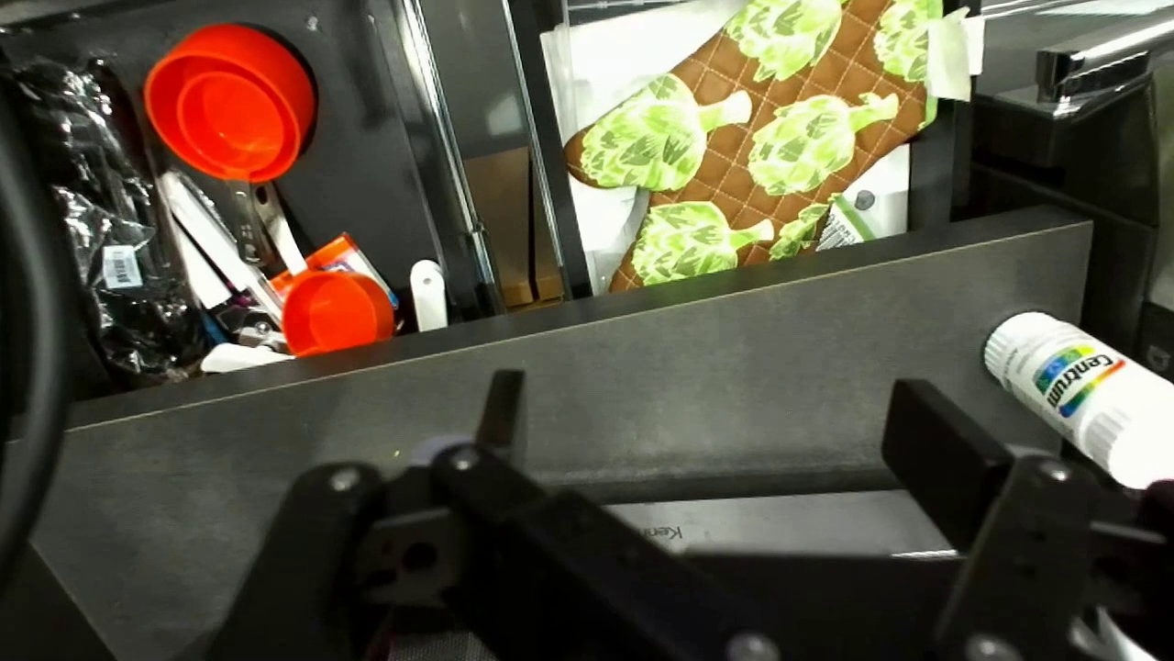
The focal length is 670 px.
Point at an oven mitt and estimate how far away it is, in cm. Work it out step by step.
Position in the image: (752, 131)
Edges: (701, 47), (825, 210)
Apparent size = √((825 - 701)² + (210 - 47)²) = 205 px
Actual size ≈ 14.3 cm
Depth = focal length · actual size / apparent size = 670 · 14.3 / 205 = 46.7 cm
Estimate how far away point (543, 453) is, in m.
0.453
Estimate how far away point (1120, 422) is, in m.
0.328
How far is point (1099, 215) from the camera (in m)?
0.405
